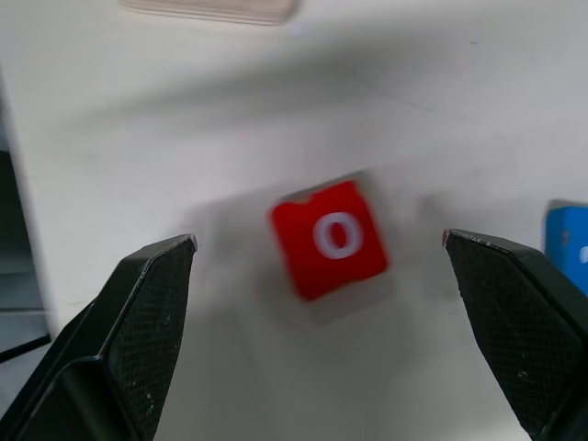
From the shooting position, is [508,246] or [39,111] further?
[39,111]

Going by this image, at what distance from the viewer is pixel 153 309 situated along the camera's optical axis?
2.88 inches

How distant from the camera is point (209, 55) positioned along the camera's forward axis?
0.409 ft

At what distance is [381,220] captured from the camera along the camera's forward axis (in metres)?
0.123

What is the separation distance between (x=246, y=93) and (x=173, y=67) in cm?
2.6

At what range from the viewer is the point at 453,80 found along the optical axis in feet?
0.443

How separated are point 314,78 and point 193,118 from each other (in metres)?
0.045

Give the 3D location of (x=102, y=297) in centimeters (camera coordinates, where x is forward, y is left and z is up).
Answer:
(6.6, 3.4, -1.4)

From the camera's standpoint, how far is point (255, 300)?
11.6 centimetres

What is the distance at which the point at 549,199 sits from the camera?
134 mm

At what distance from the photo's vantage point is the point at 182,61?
0.124m

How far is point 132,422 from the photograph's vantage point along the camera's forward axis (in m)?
0.063

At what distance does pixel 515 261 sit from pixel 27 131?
0.144m

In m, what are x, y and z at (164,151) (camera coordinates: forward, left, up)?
(0.121, 0.042, 0.023)

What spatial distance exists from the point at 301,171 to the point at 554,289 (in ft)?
0.257

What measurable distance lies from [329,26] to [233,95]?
44 mm

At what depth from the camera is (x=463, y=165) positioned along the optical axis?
0.431 ft

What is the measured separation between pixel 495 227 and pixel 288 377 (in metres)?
0.090

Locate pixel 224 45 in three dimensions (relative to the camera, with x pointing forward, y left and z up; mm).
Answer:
(125, 22, 61)

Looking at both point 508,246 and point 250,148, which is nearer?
point 508,246
